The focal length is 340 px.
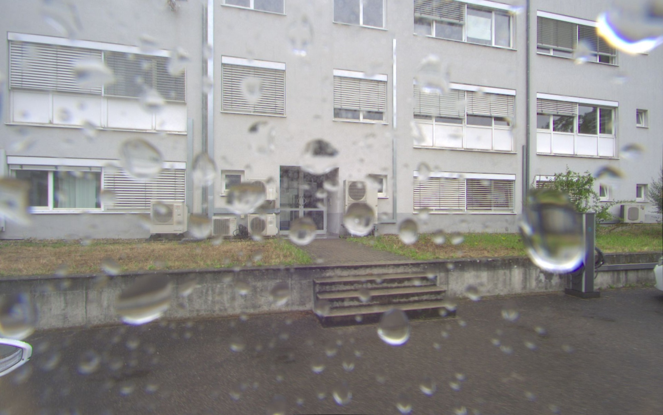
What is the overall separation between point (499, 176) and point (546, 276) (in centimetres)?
706

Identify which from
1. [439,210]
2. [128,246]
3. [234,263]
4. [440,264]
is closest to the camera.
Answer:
[234,263]

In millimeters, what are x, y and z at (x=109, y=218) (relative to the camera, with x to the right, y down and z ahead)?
(-6134, 122, 9352)

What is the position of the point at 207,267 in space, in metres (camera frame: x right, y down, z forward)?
(-1.92, 0.79, 5.19)

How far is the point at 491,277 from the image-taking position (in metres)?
6.02

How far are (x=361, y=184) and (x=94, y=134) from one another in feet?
24.9

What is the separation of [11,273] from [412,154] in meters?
10.4

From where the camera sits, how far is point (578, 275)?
610 centimetres

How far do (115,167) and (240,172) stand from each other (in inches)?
134

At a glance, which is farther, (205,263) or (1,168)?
(1,168)

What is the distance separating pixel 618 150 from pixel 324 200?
40.9ft

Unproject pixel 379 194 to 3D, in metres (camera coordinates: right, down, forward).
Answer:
(1.59, -0.63, 11.37)

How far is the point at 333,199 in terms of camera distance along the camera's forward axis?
1177cm

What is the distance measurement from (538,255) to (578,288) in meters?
0.89

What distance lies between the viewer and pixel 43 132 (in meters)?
8.93

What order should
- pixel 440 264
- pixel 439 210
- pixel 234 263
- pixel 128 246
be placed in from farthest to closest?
pixel 439 210 → pixel 128 246 → pixel 440 264 → pixel 234 263

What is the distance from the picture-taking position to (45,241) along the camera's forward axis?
7984mm

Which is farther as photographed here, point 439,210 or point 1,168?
point 439,210

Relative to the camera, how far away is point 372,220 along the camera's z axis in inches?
421

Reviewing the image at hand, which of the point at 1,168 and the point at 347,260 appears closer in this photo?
the point at 347,260

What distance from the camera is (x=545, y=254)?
6.80 metres

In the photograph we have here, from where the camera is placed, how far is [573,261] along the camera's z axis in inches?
255

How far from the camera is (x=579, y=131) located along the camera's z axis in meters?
13.6
